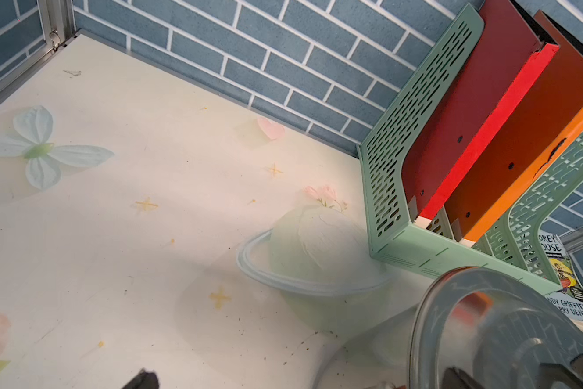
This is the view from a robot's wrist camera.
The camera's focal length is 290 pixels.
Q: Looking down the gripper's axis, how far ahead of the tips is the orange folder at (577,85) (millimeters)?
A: 252 millimeters
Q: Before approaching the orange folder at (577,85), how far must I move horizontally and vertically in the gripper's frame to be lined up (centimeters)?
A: right 27.8 centimeters; up 5.8 centimeters
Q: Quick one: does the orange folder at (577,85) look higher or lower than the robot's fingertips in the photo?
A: higher
